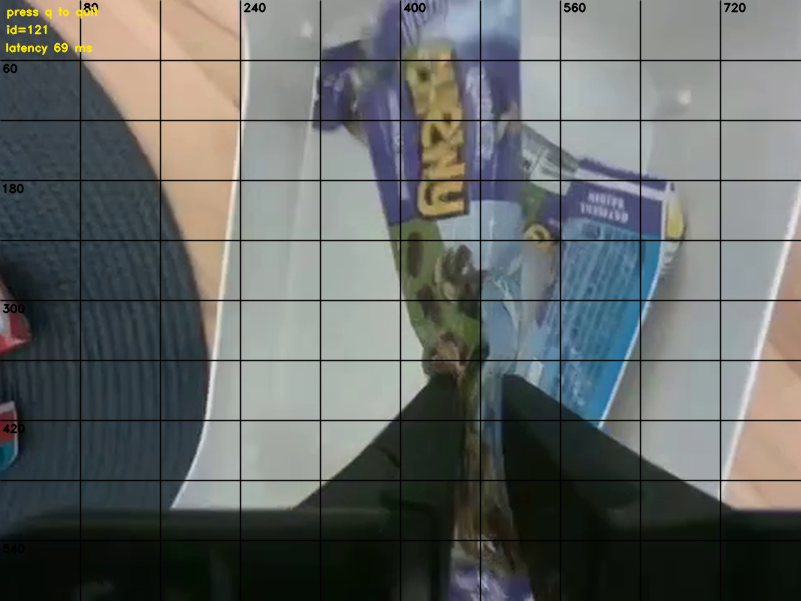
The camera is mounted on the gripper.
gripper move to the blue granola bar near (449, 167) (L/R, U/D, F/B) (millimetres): left by 6, up by 44 and forward by 13
